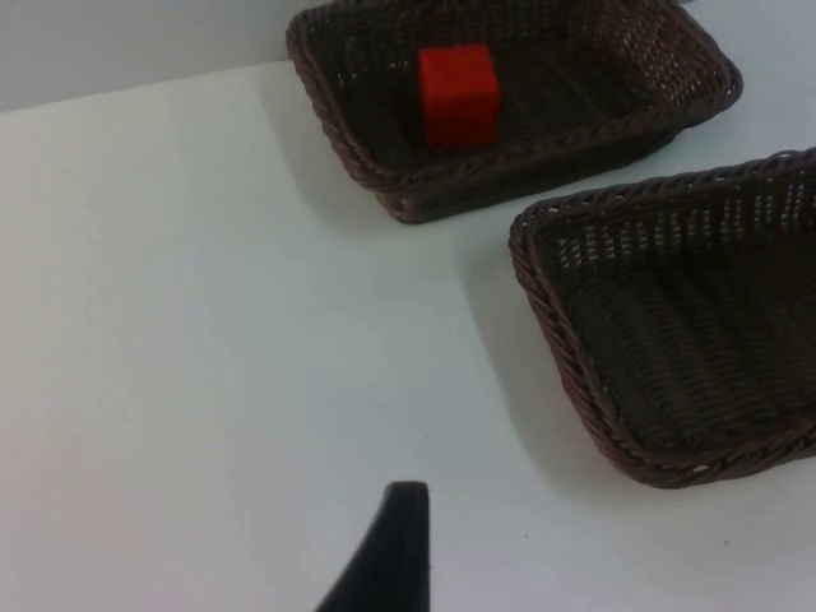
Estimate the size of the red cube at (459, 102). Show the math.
Actual span: about 7.0 cm
Opposite edges: (456, 46), (463, 147)
Span in pixels = sqrt((463 - 456)^2 + (147 - 46)^2) = 101 px
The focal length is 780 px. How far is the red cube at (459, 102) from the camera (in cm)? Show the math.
Depth = focal length * actual span / span in pixels = 780 * 7.0 / 101 = 54.1 cm
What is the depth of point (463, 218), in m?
0.561
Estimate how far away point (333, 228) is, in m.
0.551
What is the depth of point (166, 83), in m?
0.627
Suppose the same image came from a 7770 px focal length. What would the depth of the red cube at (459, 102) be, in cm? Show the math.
Depth = focal length * actual span / span in pixels = 7770 * 7.0 / 101 = 538.5 cm
